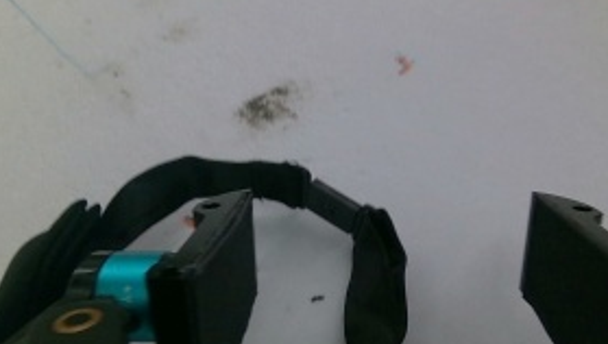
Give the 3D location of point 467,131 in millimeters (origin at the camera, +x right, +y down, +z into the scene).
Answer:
(58, -14, 164)

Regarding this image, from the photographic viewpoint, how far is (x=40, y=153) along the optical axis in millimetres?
197

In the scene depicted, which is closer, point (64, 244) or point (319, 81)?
point (64, 244)

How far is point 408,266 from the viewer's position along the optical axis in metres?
0.125

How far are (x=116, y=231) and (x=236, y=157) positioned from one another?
4.8 centimetres

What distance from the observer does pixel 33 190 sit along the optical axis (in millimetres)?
184

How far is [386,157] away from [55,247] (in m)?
0.104

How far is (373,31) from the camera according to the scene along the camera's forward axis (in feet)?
0.698

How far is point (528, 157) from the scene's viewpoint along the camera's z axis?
0.499ft

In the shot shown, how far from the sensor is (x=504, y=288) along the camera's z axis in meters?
0.125

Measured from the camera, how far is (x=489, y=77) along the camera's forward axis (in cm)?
18.0

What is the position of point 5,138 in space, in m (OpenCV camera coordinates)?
(-0.123, -0.014, 0.208)

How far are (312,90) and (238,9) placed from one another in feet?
0.255

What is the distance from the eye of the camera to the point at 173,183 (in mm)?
160

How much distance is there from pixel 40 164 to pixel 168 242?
0.242 ft

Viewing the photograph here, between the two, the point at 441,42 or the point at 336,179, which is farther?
the point at 441,42

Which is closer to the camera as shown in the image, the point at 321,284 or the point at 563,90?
the point at 321,284
